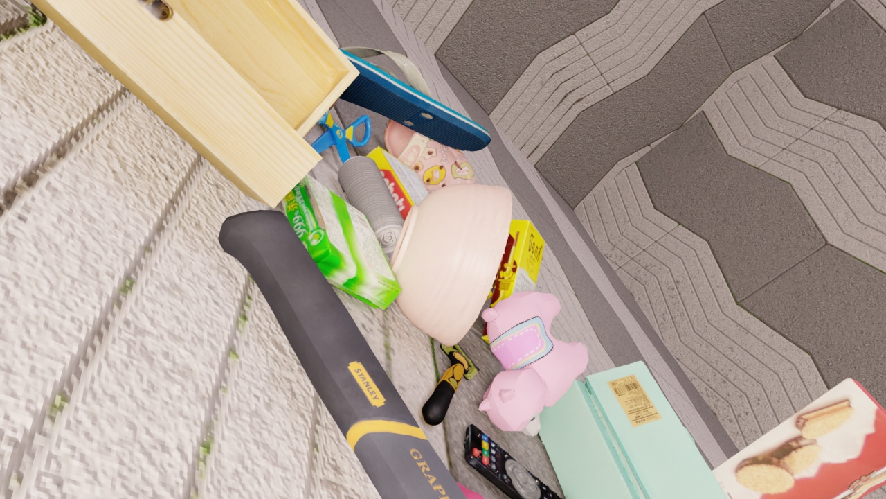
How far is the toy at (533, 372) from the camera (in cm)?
62.3
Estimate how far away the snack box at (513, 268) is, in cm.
73.9
